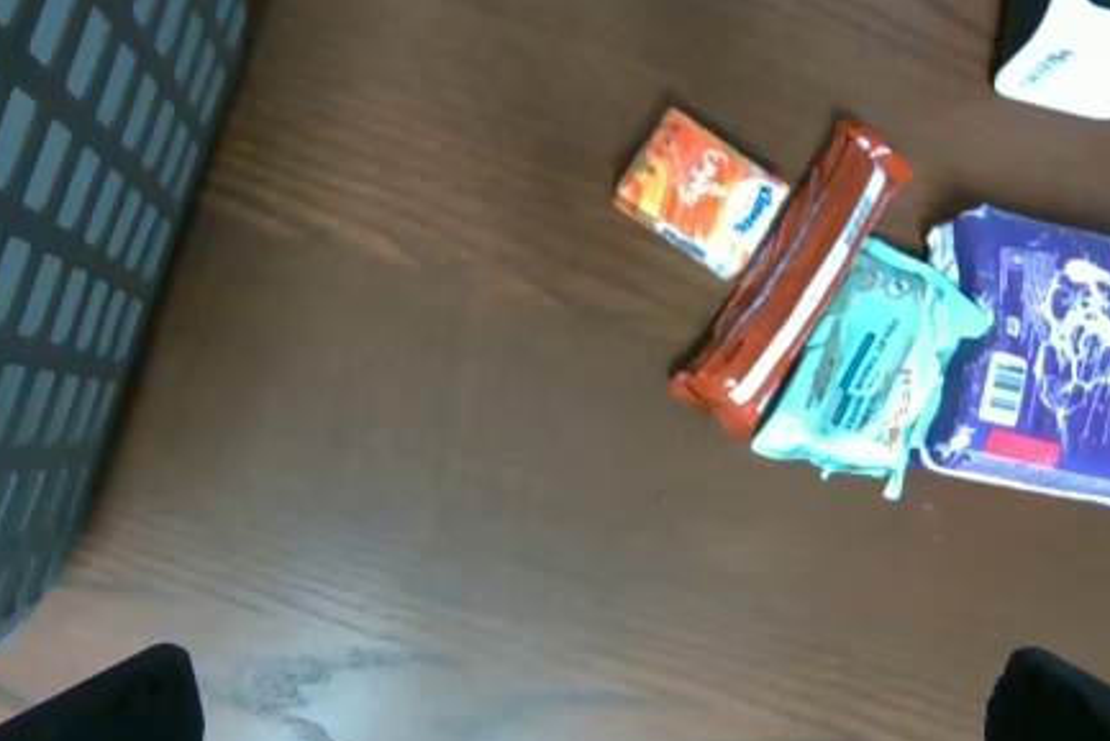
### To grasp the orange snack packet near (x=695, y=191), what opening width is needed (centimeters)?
7.4

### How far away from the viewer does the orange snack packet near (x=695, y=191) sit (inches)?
16.3

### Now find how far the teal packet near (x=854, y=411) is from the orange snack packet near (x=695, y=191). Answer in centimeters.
13.4

